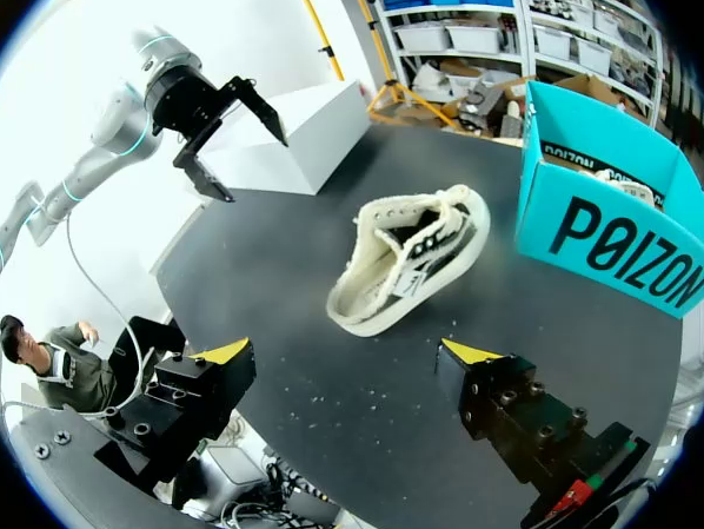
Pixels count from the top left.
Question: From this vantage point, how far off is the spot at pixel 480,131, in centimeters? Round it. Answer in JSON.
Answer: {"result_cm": 140}

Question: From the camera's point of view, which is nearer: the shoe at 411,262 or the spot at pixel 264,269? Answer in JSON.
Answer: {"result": "shoe at 411,262"}

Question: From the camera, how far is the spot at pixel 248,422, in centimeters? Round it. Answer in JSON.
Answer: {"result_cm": 29}

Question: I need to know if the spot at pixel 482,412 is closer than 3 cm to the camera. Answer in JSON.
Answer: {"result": false}

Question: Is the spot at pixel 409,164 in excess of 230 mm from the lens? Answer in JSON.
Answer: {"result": true}

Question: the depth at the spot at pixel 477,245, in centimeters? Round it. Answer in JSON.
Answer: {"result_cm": 29}

